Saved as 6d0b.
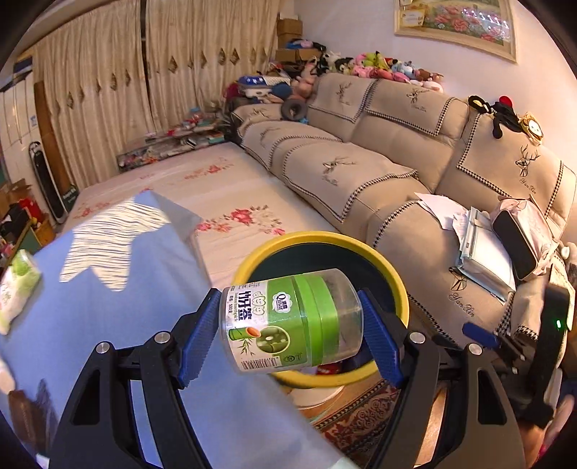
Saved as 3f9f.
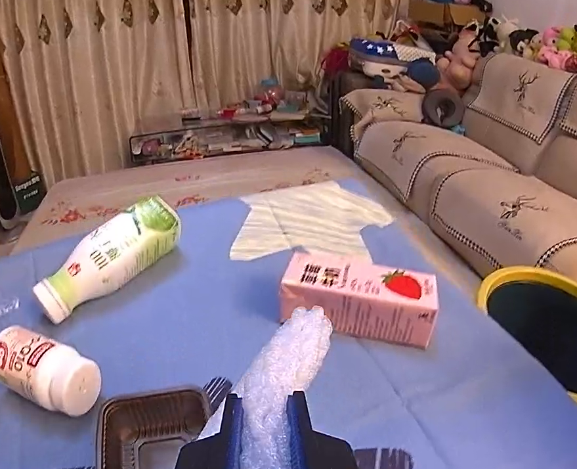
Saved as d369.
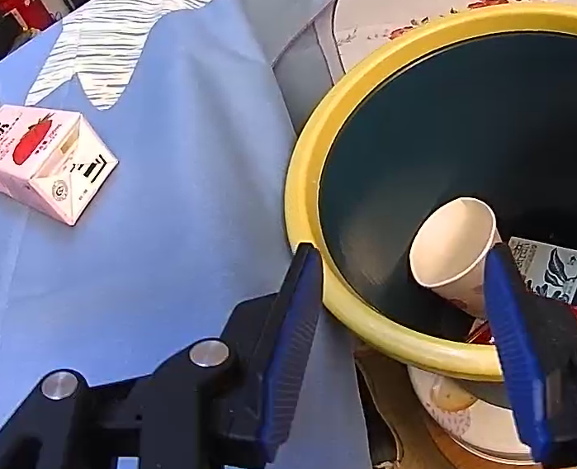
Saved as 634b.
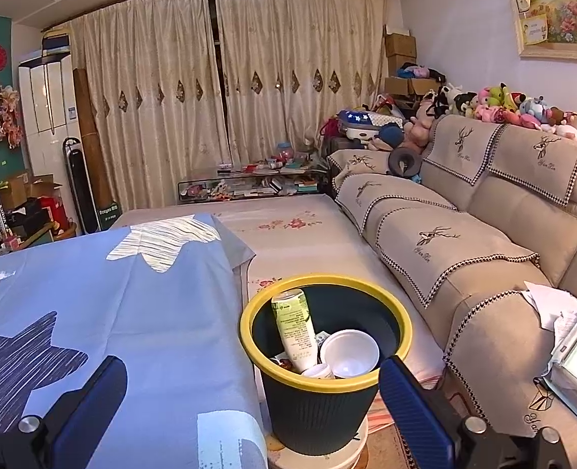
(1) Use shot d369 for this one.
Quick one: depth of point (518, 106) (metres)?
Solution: Along the camera's viewing axis, point (518, 106) is 0.315 metres out.
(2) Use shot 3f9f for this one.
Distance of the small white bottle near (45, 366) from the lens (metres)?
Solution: As far as I can tell, the small white bottle near (45, 366) is 0.212 metres from the camera.
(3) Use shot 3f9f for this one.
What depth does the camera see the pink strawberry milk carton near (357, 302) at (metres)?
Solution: Along the camera's viewing axis, the pink strawberry milk carton near (357, 302) is 0.291 metres out.
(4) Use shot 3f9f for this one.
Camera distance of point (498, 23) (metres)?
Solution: From the lens, point (498, 23) is about 1.930 metres away.
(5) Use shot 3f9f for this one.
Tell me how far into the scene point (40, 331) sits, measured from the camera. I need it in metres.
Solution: As far as I can tell, point (40, 331) is 0.299 metres from the camera.
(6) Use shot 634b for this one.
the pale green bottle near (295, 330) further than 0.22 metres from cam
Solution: Yes.
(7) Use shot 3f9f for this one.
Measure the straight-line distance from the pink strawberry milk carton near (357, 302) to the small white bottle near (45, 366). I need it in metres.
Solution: The 3D distance between the pink strawberry milk carton near (357, 302) and the small white bottle near (45, 366) comes to 0.222 metres.
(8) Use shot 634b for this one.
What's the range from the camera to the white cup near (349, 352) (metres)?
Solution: The distance from the camera to the white cup near (349, 352) is 0.473 metres.
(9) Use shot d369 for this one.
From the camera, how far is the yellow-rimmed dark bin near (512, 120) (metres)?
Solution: The yellow-rimmed dark bin near (512, 120) is at a depth of 0.326 metres.
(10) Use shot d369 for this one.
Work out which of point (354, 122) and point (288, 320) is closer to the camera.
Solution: Measured from the camera, the closer of point (354, 122) and point (288, 320) is point (288, 320).
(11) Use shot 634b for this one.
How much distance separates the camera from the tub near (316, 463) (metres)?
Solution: The tub near (316, 463) appears at a camera distance of 0.415 metres.
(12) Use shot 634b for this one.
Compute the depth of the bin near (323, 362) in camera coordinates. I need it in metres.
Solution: The camera depth at the bin near (323, 362) is 0.447 metres.
